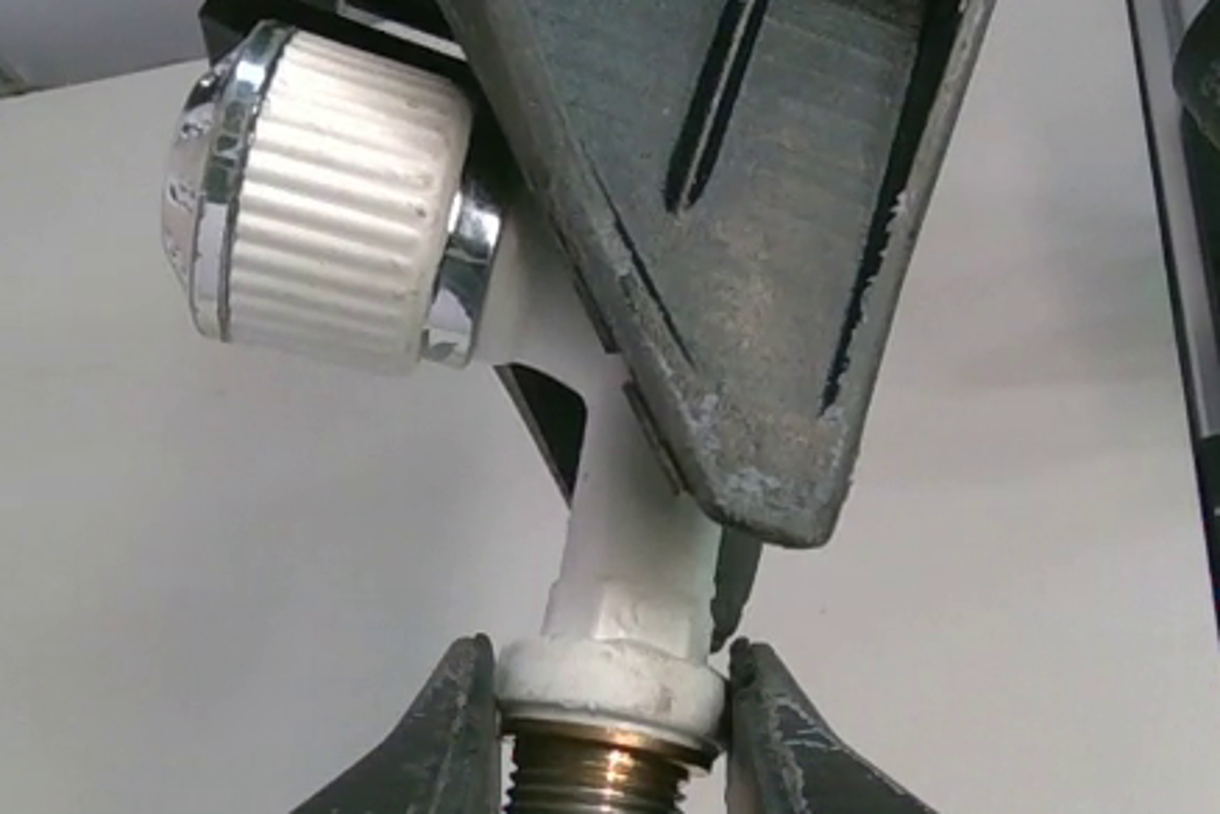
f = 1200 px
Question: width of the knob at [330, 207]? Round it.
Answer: 4 cm

